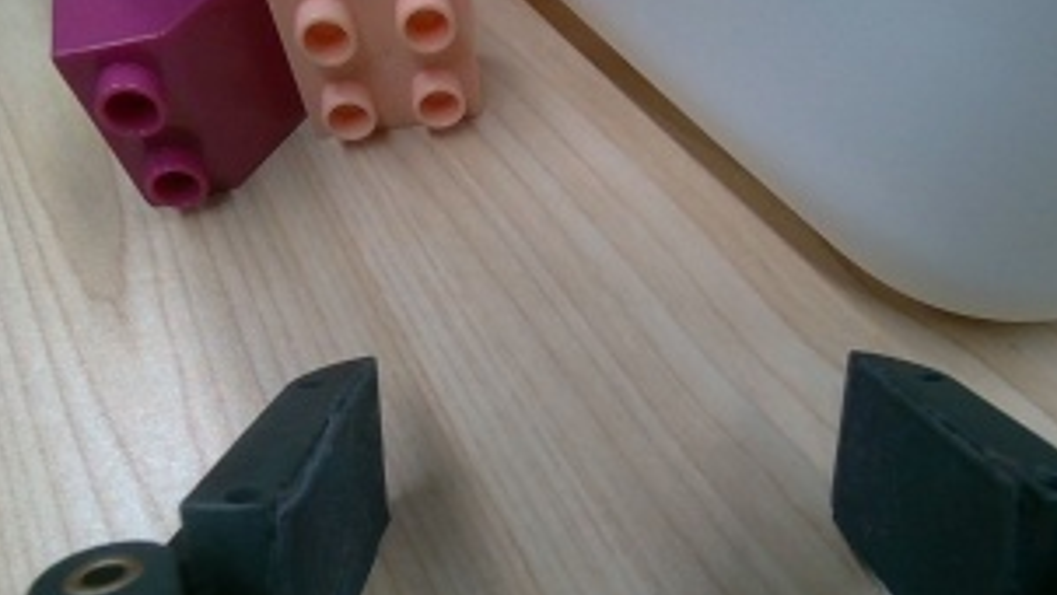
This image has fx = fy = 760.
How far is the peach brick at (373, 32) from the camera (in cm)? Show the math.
Real size ≈ 3.1 cm
Opposite edges: (280, 41), (471, 23)
Size in the image = √((471 - 280)² + (41 - 23)²) = 192 px
Distance = focal length · real size / size in the image = 760 · 3.1 / 192 = 12.3 cm
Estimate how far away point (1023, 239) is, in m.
0.10
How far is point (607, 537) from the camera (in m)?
0.10
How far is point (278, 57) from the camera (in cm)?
13.2
